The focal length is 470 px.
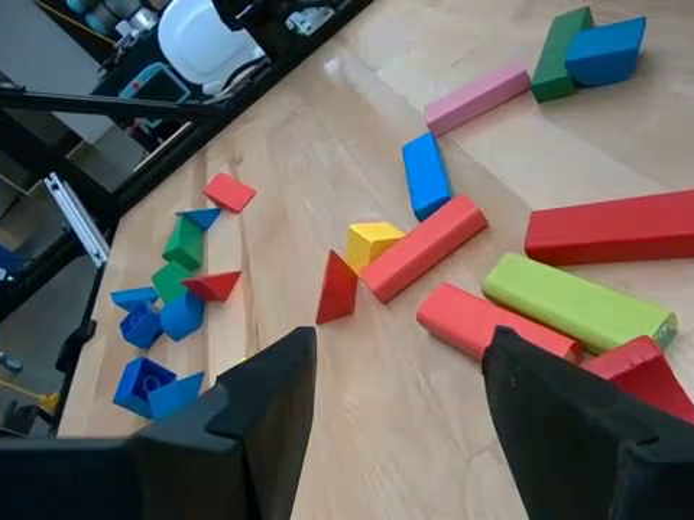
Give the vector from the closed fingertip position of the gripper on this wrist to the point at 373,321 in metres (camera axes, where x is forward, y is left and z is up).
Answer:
(0.163, -0.002, -0.016)

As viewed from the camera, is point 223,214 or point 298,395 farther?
point 223,214

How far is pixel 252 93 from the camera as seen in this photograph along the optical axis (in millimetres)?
691

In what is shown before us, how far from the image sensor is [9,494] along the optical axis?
0.04 meters

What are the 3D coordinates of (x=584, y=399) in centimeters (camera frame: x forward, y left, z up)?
(7.0, -3.6, -2.1)

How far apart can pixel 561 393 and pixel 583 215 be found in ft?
0.55

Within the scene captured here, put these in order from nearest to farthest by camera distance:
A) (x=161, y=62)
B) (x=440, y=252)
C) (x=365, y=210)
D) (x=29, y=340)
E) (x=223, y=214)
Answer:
(x=440, y=252), (x=365, y=210), (x=223, y=214), (x=161, y=62), (x=29, y=340)

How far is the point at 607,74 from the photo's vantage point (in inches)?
10.64

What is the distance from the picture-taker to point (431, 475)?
0.20 metres

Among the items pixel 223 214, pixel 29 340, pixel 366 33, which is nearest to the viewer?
pixel 223 214

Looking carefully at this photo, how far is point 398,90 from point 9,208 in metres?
5.16

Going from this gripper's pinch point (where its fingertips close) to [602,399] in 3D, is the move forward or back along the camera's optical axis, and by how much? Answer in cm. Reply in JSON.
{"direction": "back", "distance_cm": 3.9}

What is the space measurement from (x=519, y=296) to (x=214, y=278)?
10.37 inches

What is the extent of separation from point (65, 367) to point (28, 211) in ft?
16.08

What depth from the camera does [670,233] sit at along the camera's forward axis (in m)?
0.18

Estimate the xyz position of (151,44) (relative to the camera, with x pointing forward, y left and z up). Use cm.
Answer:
(258.4, 106.8, 118.1)

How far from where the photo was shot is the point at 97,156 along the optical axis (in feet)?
13.39

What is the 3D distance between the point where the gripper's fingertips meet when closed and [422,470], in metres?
0.12

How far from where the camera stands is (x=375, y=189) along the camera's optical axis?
35.6 cm

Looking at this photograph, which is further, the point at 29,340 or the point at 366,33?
the point at 29,340

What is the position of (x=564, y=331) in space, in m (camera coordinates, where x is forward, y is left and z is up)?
(0.190, -0.090, -0.029)

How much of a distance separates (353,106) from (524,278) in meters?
0.32

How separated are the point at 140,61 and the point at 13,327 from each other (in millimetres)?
1987

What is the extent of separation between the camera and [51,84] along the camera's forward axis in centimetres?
402.9

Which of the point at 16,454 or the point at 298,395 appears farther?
the point at 298,395

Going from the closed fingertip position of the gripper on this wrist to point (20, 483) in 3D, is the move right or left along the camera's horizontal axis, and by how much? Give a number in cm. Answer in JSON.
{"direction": "left", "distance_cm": 3.8}

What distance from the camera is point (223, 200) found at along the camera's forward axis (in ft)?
1.64
